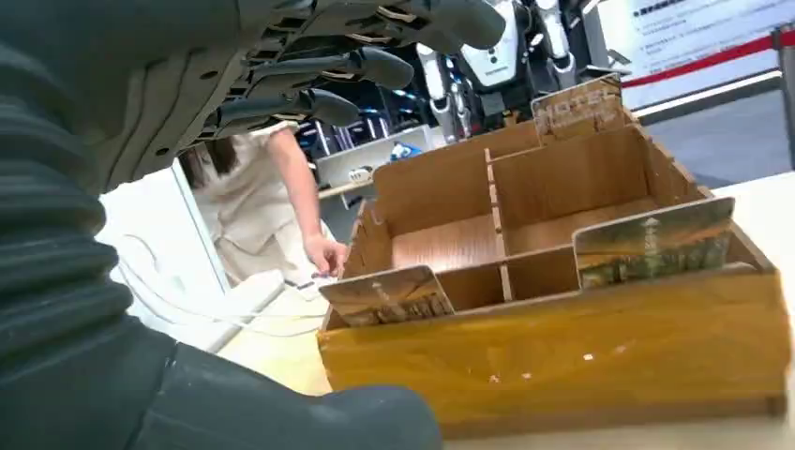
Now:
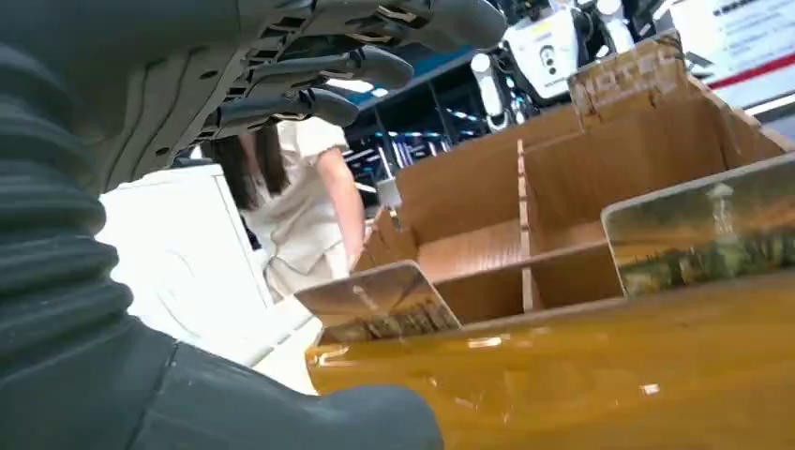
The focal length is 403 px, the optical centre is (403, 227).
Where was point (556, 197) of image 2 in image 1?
[516, 200]
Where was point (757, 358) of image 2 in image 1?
[663, 332]
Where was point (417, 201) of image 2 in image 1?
[392, 197]
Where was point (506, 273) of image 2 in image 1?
[486, 268]
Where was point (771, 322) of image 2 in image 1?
[673, 308]
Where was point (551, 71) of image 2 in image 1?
[492, 60]
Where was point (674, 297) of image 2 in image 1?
[614, 291]
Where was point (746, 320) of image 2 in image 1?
[659, 307]
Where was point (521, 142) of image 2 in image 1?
[488, 150]
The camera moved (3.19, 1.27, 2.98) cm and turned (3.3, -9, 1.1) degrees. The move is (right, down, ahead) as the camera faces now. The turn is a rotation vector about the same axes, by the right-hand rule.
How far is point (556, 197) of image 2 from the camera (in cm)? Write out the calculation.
Same point in image 1: (516, 200)
Lens distortion: small
With the camera's turn undone = (516, 200) rotated by (-3.3, 9, -1.1) degrees = (587, 219)
Shift in x = 587 − 556 = 31 px
Pixels from centre = 587 − 403 = 184 px
Depth = (focal length × move right − pixels from centre × move ahead) / shift = (403 × 3.19 − 184 × 2.98) / 31 = (1285.57 − 548.32) / 31 = 737.25 / 31 = 23.8 cm
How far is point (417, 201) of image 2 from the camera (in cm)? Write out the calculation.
Same point in image 1: (392, 197)
Lens distortion: small
With the camera's turn undone = (392, 197) rotated by (-3.3, 9, -1.1) degrees = (455, 220)
Shift in x = 455 − 417 = 38 px
Pixels from centre = 455 − 403 = 52 px
Depth = (focal length × move right − pixels from centre × move ahead) / shift = (403 × 3.19 − 52 × 2.98) / 38 = (1285.57 − 154.96) / 38 = 1130.61 / 38 = 29.8 cm
